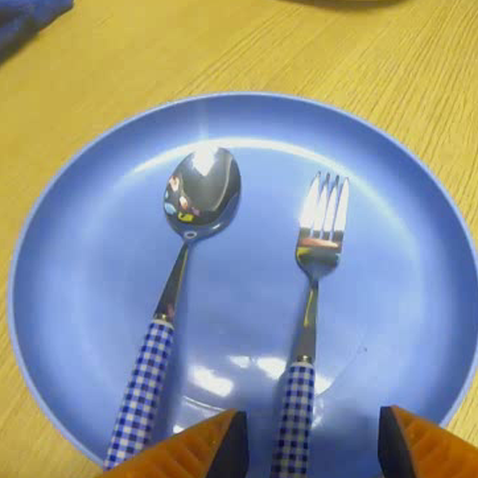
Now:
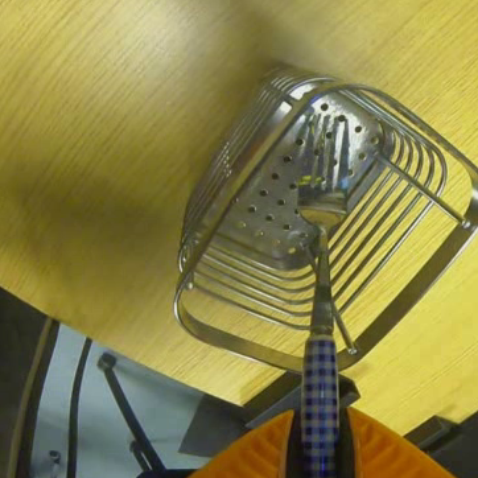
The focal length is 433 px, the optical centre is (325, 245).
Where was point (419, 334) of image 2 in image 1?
hidden
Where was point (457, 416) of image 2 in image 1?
out of view
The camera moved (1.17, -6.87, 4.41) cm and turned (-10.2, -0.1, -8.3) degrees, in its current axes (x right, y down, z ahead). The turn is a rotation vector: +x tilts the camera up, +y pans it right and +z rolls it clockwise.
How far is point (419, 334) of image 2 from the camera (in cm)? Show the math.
In image 1: hidden, so can't triangulate
Depth ≈ 29.1 cm
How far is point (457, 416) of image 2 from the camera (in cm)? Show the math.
In image 1: out of view, so can't triangulate
Depth ≈ 35.6 cm
